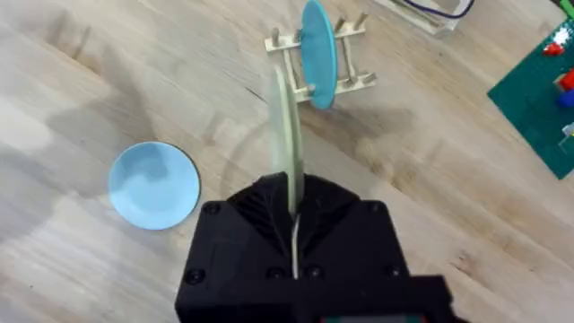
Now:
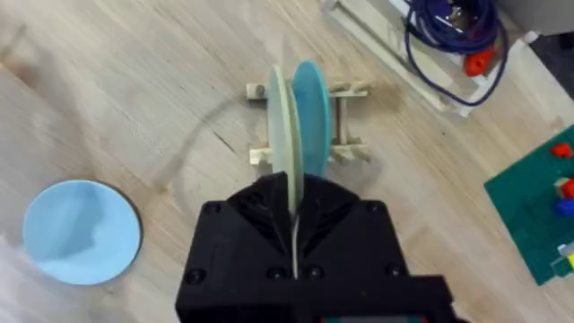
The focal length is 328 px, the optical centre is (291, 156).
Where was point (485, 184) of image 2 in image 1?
[488, 93]
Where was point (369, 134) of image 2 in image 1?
[373, 64]
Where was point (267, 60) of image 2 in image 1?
[277, 19]
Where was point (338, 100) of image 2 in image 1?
[342, 39]
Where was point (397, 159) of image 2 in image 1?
[403, 83]
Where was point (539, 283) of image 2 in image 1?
[560, 177]
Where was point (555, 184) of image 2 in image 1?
[554, 81]
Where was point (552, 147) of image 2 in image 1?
[544, 48]
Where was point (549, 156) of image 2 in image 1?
[542, 57]
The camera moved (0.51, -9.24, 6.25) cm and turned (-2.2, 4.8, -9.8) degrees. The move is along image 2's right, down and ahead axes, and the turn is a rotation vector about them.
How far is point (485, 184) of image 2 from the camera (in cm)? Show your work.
In image 1: (488, 93)
Lens distortion: small
With the camera's turn undone = (488, 93) rotated by (2.2, -4.8, 9.8) degrees = (462, 114)
Disparity in y = 114 − 184 = -70 px
Pixels from centre = 114 − 156 = -42 px
Depth = (focal length × move down − pixels from centre × move ahead) ÷ disparity = (328 × (-9.24) − (-42) × 6.25) ÷ (-70) = (-3030.72 − (-262.5)) ÷ (-70) = -2768.22 ÷ (-70) = 39.5 cm
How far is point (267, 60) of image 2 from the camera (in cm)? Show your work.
In image 1: (277, 19)
Lens distortion: small
With the camera's turn undone = (277, 19) rotated by (2.2, -4.8, 9.8) degrees = (274, 1)
Disparity in y = 1 − 60 = -59 px
Pixels from centre = 1 − 156 = -155 px
Depth = (focal length × move down − pixels from centre × move ahead) ÷ disparity = (328 × (-9.24) − (-155) × 6.25) ÷ (-59) = (-3030.72 − (-968.75)) ÷ (-59) = -2061.97 ÷ (-59) = 34.9 cm
